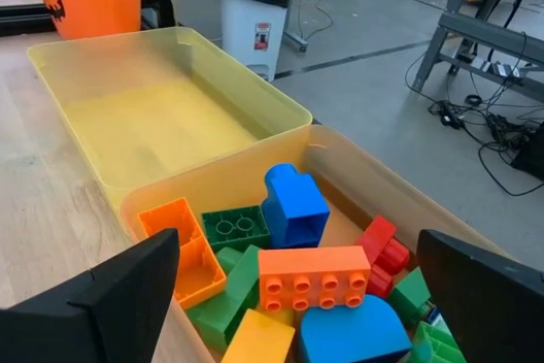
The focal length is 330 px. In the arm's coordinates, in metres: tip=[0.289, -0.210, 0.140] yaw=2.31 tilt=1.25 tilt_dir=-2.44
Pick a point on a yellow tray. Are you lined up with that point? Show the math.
Yellow tray: pixel (166, 106)
Going straight down, the gripper lands: below the image
Error right in the image ≈ -0.126 m
Error up in the image ≈ 0.303 m
Image right, in the arm's axes = (cos(yaw), sin(yaw)) = (cos(2.31), sin(2.31)) = (-0.674, 0.739)
Image up, in the arm's axes = (-sin(yaw), cos(yaw)) = (-0.739, -0.674)
Move = error right × image right + error up × image up = -0.126 × (-0.674, 0.739) + 0.303 × (-0.739, -0.674) = (-0.139, -0.297) m
New position = tip + move = (0.289, -0.210) + (-0.139, -0.297) = (0.150, -0.507) m
Distance to move = √((-0.139)² + (-0.297)²) = 0.328 m
Lined up (within 0.02 m)? 0.328 ≥ 0.02, so no
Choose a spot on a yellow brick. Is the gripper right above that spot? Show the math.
Yellow brick: pixel (258, 351)
Going straight down, the gripper lands: below the image
Error right in the image ≈ -0.006 m
Error up in the image ≈ 0.013 m
Image right, in the arm's axes = (cos(yaw), sin(yaw)) = (cos(2.31), sin(2.31)) = (-0.674, 0.739)
Image up, in the arm's axes = (-sin(yaw), cos(yaw)) = (-0.739, -0.674)
Move = error right × image right + error up × image up = -0.006 × (-0.674, 0.739) + 0.013 × (-0.739, -0.674) = (-0.006, -0.013) m
New position = tip + move = (0.289, -0.210) + (-0.006, -0.013) = (0.283, -0.223) m
Distance to move = √((-0.006)² + (-0.013)²) = 0.014 m
Lined up (within 0.02 m)? 0.014 < 0.02, so yes
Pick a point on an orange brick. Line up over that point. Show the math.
Orange brick: pixel (312, 276)
Going straight down, the gripper lands: below the image
Error right in the image ≈ 0.021 m
Error up in the image ≈ 0.041 m
Image right, in the arm's axes = (cos(yaw), sin(yaw)) = (cos(2.31), sin(2.31)) = (-0.674, 0.739)
Image up, in the arm's axes = (-sin(yaw), cos(yaw)) = (-0.739, -0.674)
Move = error right × image right + error up × image up = 0.021 × (-0.674, 0.739) + 0.041 × (-0.739, -0.674) = (-0.044, -0.012) m
New position = tip + move = (0.289, -0.210) + (-0.044, -0.012) = (0.245, -0.222) m
Distance to move = √((-0.044)² + (-0.012)²) = 0.046 m
Lined up already (within 0.02 m)? 0.046 ≥ 0.02, so no
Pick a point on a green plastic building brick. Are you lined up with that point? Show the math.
Green plastic building brick: pixel (408, 298)
Going straight down, the gripper lands: below the image
Error right in the image ≈ 0.095 m
Error up in the image ≈ 0.053 m
Image right, in the arm's axes = (cos(yaw), sin(yaw)) = (cos(2.31), sin(2.31)) = (-0.674, 0.739)
Image up, in the arm's axes = (-sin(yaw), cos(yaw)) = (-0.739, -0.674)
Move = error right × image right + error up × image up = 0.095 × (-0.674, 0.739) + 0.053 × (-0.739, -0.674) = (-0.103, 0.034) m
New position = tip + move = (0.289, -0.210) + (-0.103, 0.034) = (0.186, -0.176) m
Distance to move = √((-0.103)² + 0.034²) = 0.108 m
Lined up (within 0.02 m)? 0.108 ≥ 0.02, so no
